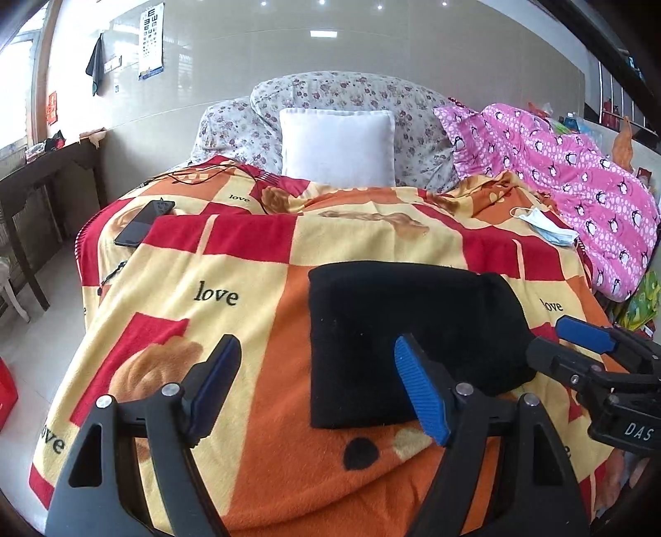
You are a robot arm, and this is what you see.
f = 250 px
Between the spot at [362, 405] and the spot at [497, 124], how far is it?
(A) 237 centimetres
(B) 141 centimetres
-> (B) 141 centimetres
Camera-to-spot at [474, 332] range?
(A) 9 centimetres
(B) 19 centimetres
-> (B) 19 centimetres
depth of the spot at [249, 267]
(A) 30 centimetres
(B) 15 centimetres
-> (A) 30 centimetres
